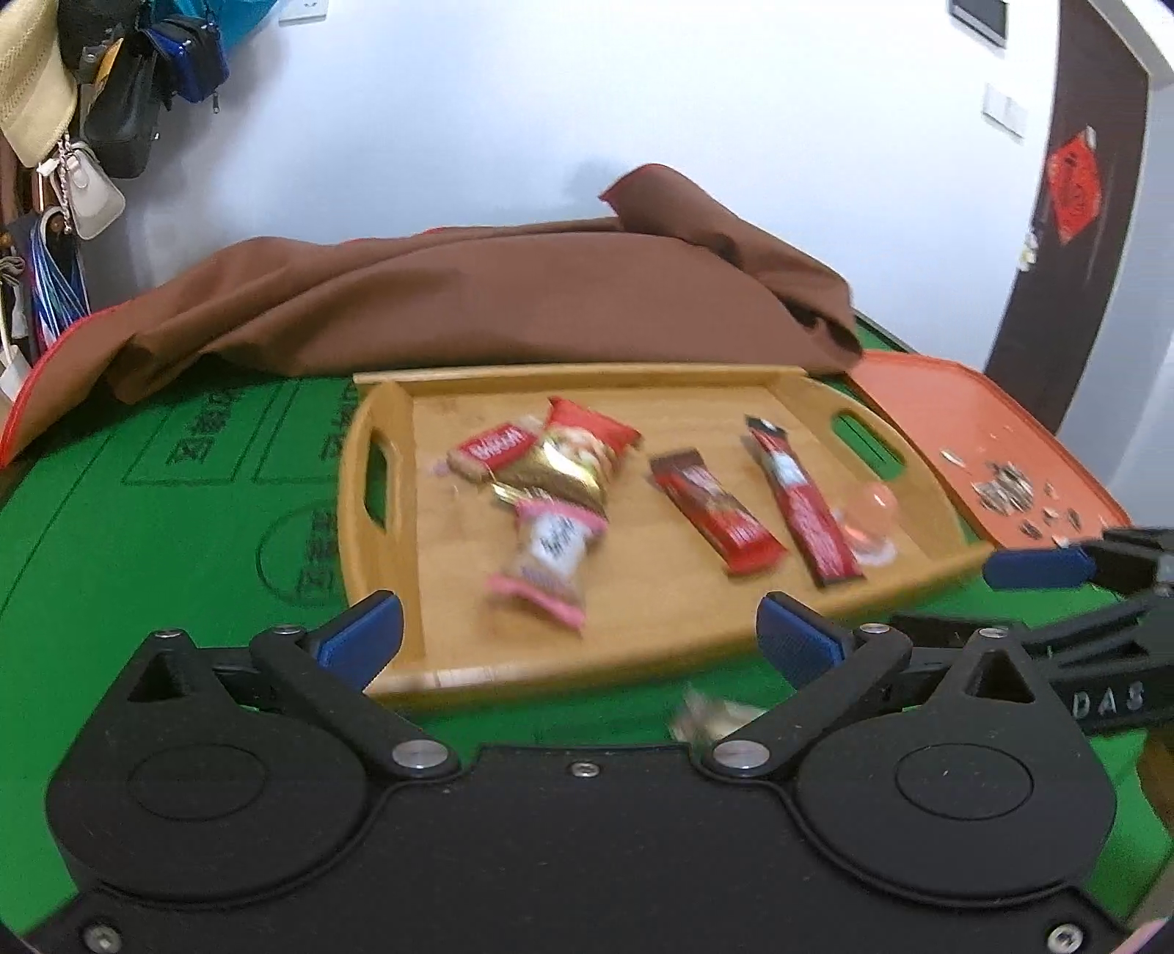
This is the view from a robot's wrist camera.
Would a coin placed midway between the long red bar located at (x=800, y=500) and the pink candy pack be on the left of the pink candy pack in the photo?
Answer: no
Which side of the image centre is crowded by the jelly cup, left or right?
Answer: right
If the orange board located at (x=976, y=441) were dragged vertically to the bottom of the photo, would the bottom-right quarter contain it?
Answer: yes
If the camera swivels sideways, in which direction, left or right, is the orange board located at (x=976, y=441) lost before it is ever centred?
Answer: left
